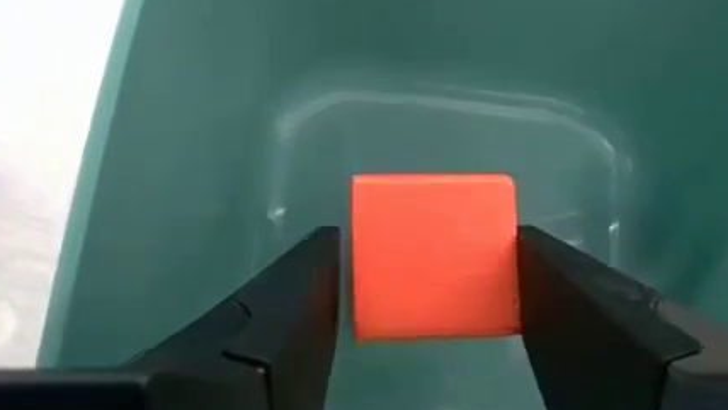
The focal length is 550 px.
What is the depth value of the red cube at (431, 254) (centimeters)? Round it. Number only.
10
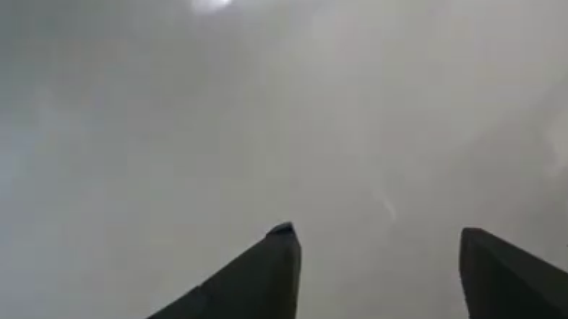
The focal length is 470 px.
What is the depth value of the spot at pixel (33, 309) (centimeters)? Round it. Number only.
20
